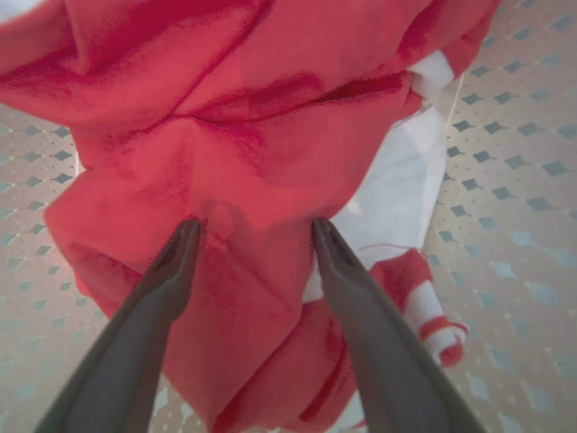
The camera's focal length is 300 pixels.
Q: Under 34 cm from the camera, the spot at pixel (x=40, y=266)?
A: Yes
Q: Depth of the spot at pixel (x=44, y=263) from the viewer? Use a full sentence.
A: Looking through the camera, the spot at pixel (x=44, y=263) is about 14.5 cm away.
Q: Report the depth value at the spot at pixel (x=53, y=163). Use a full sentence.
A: The distance from the camera to the spot at pixel (x=53, y=163) is 15.3 cm.
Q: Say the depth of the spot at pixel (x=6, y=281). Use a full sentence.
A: The camera depth at the spot at pixel (x=6, y=281) is 12.5 cm.
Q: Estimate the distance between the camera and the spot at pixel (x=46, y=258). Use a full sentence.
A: In camera coordinates, the spot at pixel (x=46, y=258) has a depth of 14.7 cm.
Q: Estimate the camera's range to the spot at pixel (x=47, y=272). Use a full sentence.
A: The camera is separated from the spot at pixel (x=47, y=272) by 14.4 cm.
